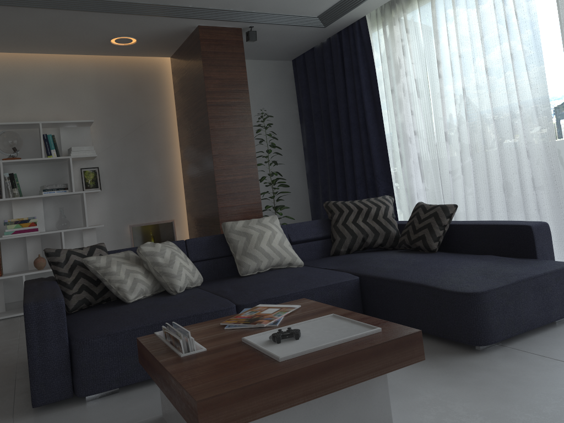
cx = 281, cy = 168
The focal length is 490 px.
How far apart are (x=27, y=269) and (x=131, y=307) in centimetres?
275

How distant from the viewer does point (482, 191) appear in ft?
13.1

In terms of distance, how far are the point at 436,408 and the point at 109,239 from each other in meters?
4.19

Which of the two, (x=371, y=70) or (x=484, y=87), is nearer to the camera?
(x=484, y=87)

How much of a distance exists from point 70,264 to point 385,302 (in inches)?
73.9

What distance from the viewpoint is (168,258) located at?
10.0 feet

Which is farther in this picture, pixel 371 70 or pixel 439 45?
pixel 371 70

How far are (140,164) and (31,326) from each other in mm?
3369

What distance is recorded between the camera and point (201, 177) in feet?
16.3

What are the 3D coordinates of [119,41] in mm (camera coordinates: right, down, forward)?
(-1623, -1266, 4868)

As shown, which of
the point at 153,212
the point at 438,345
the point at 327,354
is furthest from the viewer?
the point at 153,212

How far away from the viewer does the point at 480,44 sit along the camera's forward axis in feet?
12.9

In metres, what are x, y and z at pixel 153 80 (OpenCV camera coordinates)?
(-1.48, -1.01, 5.61)

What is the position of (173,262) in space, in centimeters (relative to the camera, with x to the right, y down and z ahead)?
(-68, 59, 305)

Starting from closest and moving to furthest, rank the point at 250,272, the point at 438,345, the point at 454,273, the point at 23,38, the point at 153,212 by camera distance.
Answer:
the point at 438,345
the point at 454,273
the point at 250,272
the point at 23,38
the point at 153,212

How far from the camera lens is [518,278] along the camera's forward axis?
8.05ft

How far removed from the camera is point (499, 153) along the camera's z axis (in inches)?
148

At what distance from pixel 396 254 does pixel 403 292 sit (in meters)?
0.71

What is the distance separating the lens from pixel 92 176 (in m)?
5.18

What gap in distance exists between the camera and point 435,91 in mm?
4342

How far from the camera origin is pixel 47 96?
5074 mm

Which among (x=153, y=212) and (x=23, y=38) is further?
(x=153, y=212)

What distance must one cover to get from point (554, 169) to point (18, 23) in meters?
4.41
